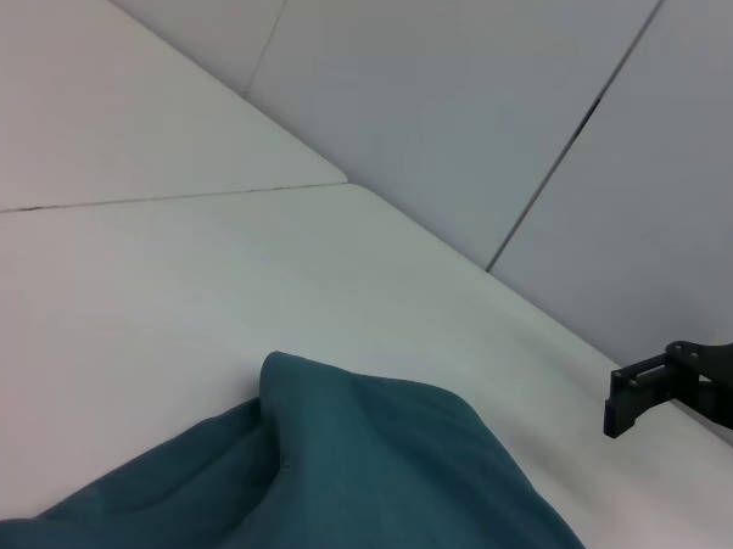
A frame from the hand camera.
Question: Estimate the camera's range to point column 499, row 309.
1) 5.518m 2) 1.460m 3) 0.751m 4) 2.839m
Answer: 3)

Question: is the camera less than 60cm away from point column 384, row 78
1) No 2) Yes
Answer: 1)

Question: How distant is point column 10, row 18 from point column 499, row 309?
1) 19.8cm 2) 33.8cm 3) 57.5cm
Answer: 3)

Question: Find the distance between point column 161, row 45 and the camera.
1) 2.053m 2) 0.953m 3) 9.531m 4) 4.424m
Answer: 2)

